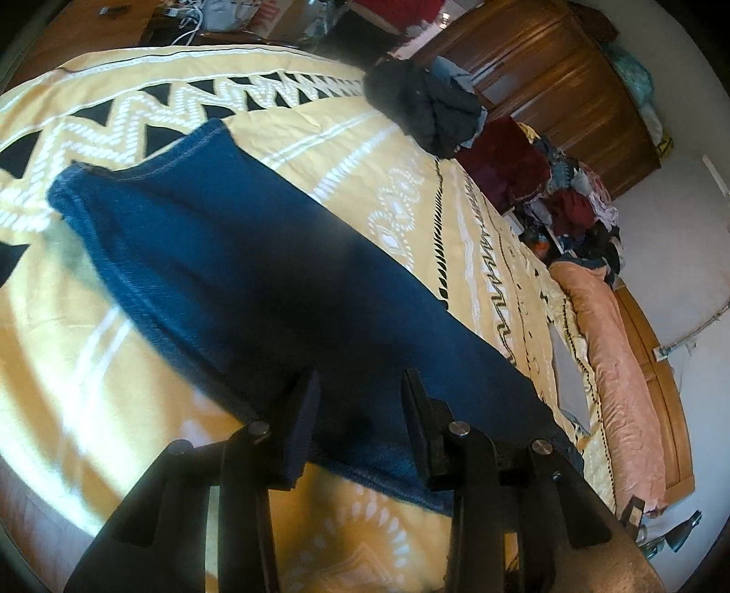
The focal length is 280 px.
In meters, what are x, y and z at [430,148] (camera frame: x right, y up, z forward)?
(0.226, 0.537, 0.843)

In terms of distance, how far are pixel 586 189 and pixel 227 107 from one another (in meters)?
2.303

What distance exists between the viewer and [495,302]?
21.53 inches

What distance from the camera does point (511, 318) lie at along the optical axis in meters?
0.590

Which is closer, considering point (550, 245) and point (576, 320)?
point (576, 320)

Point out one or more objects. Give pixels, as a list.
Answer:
- wooden wardrobe [561, 87]
- blue jeans [256, 274]
- pink blanket [612, 365]
- yellow bedspread [91, 402]

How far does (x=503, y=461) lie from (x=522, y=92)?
8.635 ft

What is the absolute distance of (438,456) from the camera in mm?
70

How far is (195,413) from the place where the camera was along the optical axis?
9.6 centimetres

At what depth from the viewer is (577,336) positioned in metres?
1.066

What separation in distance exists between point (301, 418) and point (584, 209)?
2.195 m

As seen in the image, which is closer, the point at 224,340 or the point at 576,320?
the point at 224,340

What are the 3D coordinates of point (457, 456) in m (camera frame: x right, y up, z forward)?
(0.027, -0.044, 0.070)

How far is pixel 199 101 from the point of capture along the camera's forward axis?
18.4 cm

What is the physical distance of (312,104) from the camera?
15.25 inches

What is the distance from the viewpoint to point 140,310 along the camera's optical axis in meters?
0.092

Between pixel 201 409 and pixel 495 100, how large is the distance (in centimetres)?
259.3
